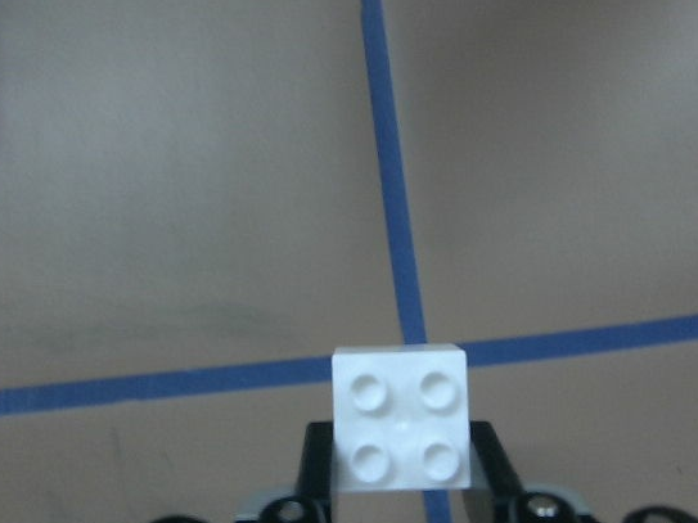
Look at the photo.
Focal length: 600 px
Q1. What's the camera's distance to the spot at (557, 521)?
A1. 0.109 m

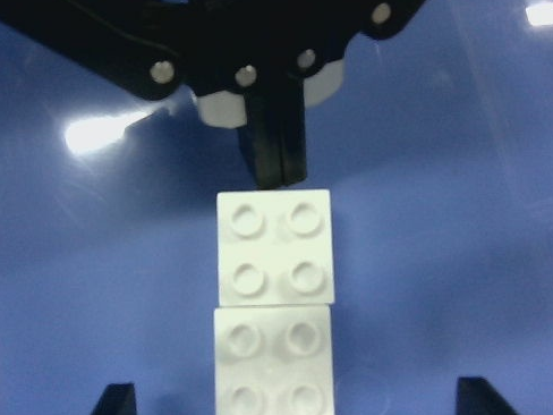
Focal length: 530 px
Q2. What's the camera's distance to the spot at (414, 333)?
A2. 0.164 m

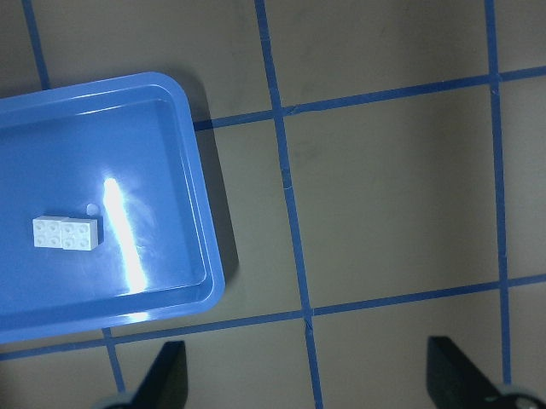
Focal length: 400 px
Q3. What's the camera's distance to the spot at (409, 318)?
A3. 0.480 m

